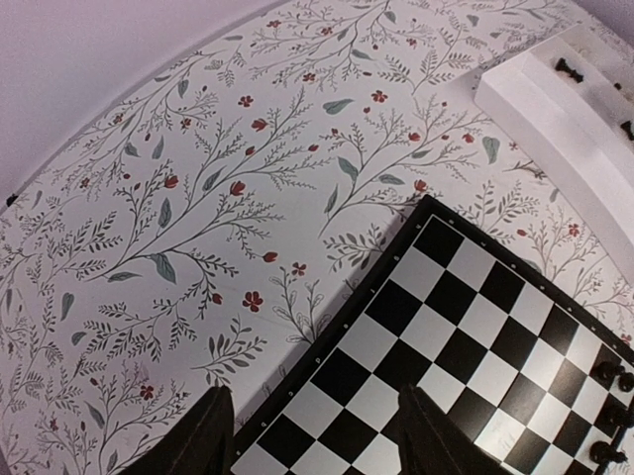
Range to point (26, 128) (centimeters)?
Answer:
31.8
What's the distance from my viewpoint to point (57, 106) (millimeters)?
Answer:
333
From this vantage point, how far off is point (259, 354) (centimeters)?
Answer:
25.0
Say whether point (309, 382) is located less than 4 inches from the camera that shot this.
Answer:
No.
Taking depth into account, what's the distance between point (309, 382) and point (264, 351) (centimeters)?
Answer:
4.6
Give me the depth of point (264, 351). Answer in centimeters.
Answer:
25.1
